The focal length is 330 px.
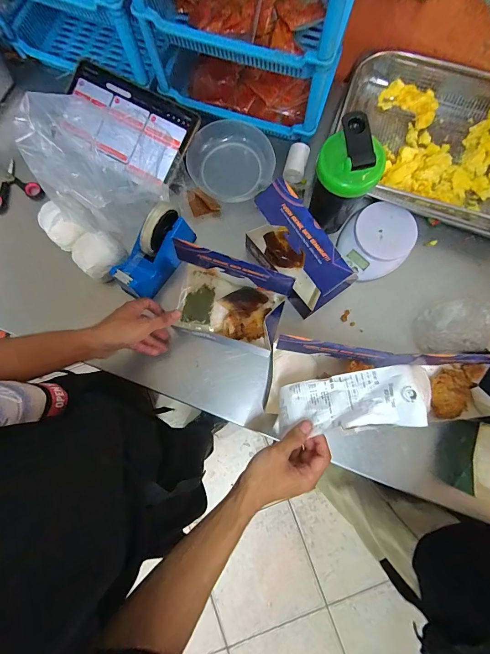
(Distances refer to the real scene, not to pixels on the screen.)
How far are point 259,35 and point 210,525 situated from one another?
0.678 meters

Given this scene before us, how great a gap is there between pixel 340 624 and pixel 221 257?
1456 millimetres

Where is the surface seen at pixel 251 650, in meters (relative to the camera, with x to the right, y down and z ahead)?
(0.024, 1.182, 1.204)

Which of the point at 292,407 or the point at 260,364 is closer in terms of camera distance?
the point at 292,407

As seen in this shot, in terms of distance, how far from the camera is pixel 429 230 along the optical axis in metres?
0.607

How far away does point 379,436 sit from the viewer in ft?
1.830

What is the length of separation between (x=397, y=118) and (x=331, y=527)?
1335 mm

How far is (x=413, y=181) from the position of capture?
0.589m

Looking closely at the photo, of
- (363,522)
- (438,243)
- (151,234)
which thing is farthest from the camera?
(363,522)

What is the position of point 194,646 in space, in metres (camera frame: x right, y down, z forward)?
(-0.184, 1.167, 1.202)

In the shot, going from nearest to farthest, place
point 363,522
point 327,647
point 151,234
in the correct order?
point 151,234 → point 363,522 → point 327,647

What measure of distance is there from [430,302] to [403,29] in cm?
49.1

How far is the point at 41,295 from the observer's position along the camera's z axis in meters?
0.778

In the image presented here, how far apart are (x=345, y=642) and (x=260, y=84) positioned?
5.697 feet

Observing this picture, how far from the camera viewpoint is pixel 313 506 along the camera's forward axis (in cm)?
129.5

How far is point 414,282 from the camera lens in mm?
599

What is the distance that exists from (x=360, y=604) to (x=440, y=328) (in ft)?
3.986

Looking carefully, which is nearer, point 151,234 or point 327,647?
point 151,234

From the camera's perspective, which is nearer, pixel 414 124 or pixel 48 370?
pixel 48 370

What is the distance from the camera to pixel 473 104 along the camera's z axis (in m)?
0.618

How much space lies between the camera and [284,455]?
1.348 feet

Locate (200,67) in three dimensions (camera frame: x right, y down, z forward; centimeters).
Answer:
(-8.4, -49.3, 62.6)

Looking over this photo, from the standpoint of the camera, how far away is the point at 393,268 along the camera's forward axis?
1.923 feet
